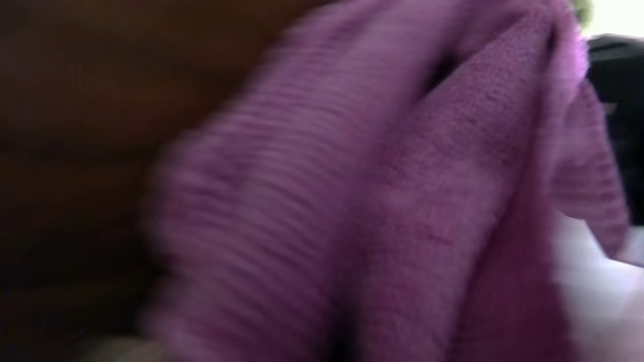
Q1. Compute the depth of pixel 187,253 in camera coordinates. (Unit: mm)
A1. 54mm

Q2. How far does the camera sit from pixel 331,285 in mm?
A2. 56mm

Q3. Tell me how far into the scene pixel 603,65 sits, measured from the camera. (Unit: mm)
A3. 110mm

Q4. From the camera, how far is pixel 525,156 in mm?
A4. 72mm

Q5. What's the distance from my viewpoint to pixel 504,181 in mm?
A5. 69mm

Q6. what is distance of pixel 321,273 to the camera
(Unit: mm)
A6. 55mm

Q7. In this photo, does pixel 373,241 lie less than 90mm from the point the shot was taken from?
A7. Yes

